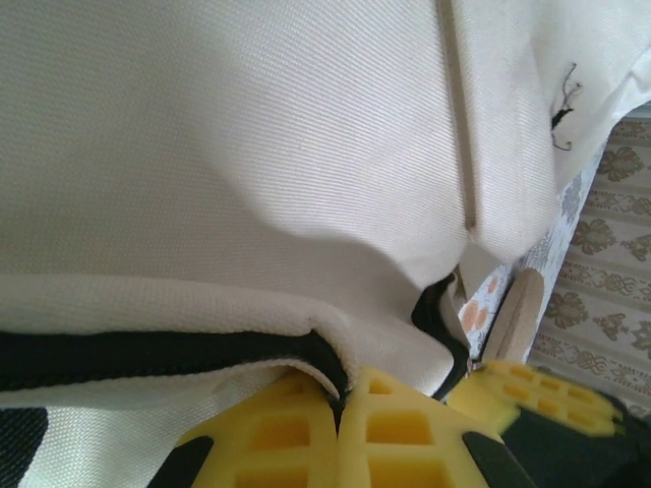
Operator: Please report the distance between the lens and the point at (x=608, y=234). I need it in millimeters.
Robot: 692
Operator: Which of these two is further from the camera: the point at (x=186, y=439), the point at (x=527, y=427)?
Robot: point at (x=527, y=427)
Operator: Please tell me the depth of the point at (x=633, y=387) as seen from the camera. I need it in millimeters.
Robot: 613
